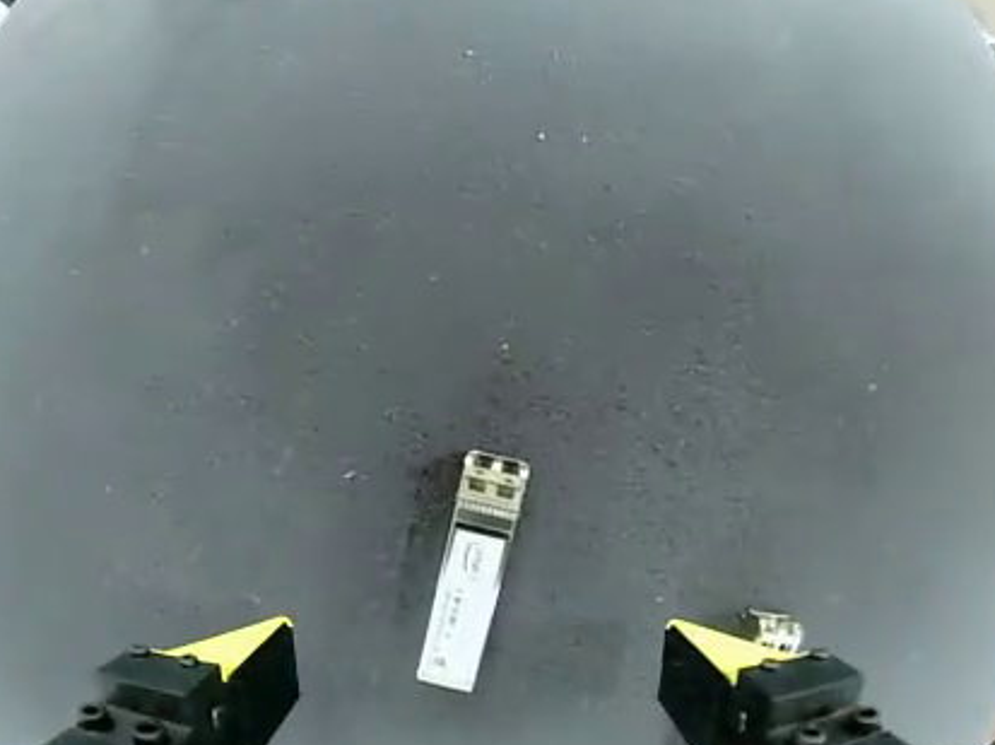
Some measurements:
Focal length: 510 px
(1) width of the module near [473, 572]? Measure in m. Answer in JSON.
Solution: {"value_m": 0.014}
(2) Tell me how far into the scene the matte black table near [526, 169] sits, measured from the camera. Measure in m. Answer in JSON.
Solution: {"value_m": 0.119}
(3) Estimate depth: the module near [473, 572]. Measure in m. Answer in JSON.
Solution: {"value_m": 0.113}
